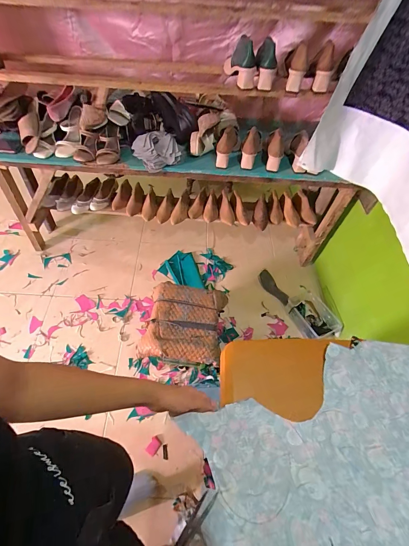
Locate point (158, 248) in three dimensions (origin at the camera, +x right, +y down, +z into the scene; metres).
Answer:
(-0.285, -0.151, 1.685)

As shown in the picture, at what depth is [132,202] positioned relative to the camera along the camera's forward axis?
5.011 ft

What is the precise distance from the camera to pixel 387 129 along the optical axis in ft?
3.433

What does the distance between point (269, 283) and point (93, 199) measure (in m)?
1.074

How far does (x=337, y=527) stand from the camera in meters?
0.435

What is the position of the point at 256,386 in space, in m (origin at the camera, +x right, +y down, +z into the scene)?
(0.103, 0.229, 0.567)

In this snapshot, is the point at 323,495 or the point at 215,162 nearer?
the point at 323,495

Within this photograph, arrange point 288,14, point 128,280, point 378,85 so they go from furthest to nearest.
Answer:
point 128,280
point 288,14
point 378,85

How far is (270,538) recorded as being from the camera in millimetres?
416

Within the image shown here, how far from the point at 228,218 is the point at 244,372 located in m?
1.134

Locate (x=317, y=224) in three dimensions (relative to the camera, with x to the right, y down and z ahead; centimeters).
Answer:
(61.5, -26.3, 157.1)

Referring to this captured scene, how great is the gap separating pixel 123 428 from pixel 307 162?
1292 mm

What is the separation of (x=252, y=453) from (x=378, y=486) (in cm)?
21.1

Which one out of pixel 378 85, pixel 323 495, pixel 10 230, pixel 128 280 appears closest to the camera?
pixel 323 495

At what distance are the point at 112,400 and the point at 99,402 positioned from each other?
0.019m

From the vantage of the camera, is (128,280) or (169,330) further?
(128,280)

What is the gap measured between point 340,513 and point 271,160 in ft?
3.592

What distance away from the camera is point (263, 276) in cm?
162.9

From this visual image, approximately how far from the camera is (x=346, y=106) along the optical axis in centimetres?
104.3

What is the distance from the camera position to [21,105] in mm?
1106

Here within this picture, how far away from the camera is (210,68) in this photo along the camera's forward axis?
1.188m

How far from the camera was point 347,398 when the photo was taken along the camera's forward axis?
0.556 meters

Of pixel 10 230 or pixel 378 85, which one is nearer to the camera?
pixel 378 85
